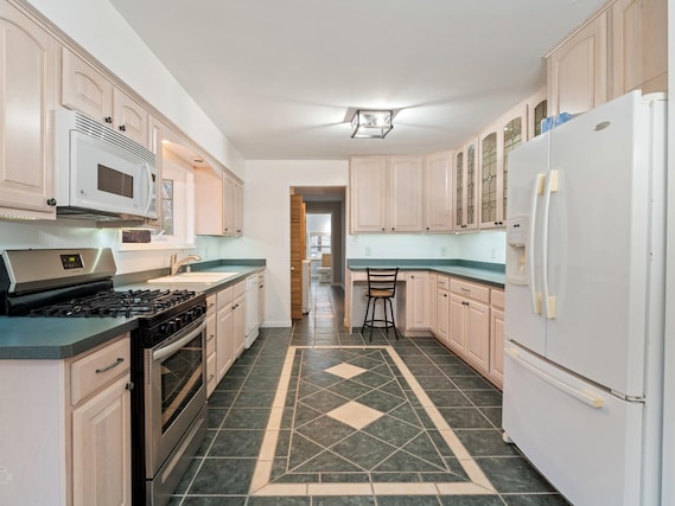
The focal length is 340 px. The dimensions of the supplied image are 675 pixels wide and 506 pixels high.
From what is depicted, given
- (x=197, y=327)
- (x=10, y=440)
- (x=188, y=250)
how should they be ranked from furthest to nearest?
1. (x=188, y=250)
2. (x=197, y=327)
3. (x=10, y=440)

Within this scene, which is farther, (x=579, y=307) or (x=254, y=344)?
(x=254, y=344)

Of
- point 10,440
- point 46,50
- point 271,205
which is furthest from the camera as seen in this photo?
point 271,205

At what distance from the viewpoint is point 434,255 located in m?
4.94

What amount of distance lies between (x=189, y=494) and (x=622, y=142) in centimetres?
237

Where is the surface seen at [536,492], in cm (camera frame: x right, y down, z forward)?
(96, 116, 170)

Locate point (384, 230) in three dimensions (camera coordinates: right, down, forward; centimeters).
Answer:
(63, -31, 461)

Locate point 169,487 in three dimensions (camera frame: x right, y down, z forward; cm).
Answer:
(-78, 108, 151)

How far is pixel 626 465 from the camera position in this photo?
1.28 meters

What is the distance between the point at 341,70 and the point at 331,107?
2.04 feet

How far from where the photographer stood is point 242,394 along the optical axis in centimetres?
265

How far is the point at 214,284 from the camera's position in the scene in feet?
8.17

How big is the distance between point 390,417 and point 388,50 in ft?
7.97

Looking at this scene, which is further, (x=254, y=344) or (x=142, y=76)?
(x=254, y=344)

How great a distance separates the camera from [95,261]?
194 cm

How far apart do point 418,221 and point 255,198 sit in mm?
2284

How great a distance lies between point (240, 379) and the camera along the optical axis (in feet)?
9.58

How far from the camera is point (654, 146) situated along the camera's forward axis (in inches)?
49.6

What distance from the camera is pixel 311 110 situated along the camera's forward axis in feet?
10.1

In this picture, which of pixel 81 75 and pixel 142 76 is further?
pixel 142 76

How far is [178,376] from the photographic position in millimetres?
1667

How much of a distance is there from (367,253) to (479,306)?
2.07m

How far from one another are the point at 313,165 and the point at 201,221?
6.18 feet
